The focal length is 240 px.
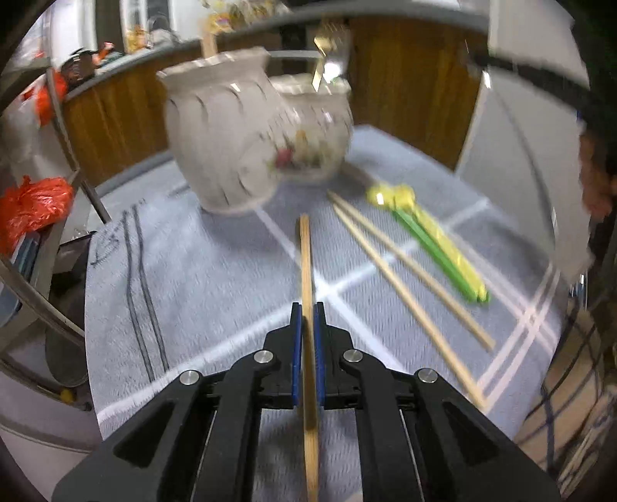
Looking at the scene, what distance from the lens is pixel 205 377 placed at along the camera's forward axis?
6.8 centimetres

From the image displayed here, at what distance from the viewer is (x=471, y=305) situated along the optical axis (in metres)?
0.141

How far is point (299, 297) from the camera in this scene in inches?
5.95

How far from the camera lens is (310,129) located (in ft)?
0.588

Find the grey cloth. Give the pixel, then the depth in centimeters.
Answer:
[193,290], 15.3 centimeters

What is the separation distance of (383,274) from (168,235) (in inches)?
7.15

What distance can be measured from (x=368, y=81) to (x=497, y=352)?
670 mm

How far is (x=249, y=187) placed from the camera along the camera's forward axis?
0.600 feet

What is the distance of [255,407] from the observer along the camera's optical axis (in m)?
0.060

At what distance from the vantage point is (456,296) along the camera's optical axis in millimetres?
147

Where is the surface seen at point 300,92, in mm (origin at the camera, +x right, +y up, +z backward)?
(-4, 128, -158)

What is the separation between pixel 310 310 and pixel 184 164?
0.456 ft

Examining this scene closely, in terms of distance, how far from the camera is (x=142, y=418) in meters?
0.043

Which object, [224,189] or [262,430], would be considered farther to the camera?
[224,189]

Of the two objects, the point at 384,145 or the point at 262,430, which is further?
the point at 384,145

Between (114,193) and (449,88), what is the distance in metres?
1.771

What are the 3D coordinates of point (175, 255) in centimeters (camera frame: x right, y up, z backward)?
(-10.5, -0.2, -17.2)

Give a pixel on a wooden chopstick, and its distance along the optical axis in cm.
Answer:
(307,263), 16.4 cm

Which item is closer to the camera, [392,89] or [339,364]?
[339,364]
